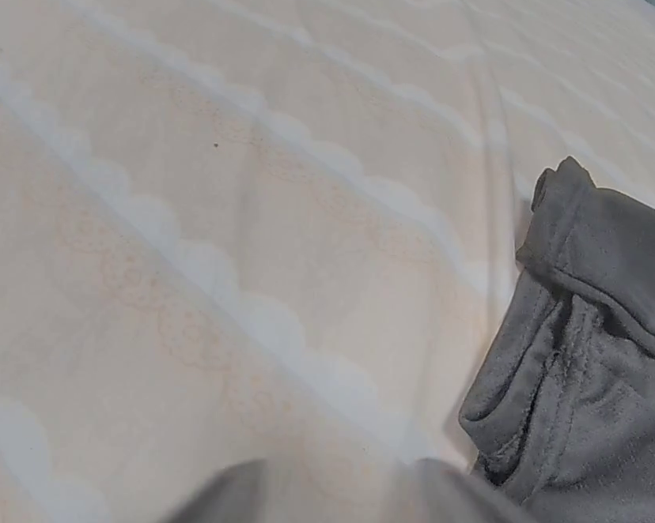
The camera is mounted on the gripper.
Input: How far is pixel column 406, row 366 from me, looking through this camera (centimetres)?
Output: 12.8
Input: Give me the range from the camera to pixel column 418, row 513. Measure in centimetres.
Output: 10.3
Input: Which one is less deep in the scene, pixel column 410, row 6 or pixel column 24, row 277?
Output: pixel column 24, row 277
Input: How far is pixel column 437, row 279 from me, looking through this camera (centimetres)?
Output: 14.9
Input: Pixel column 221, row 218 vs pixel column 316, row 520: is the first one nearer the camera?
Output: no
Input: Estimate how far pixel column 316, row 520 lies from pixel column 24, row 277 in the physical scene. Measure in centimetres.
Output: 11.7
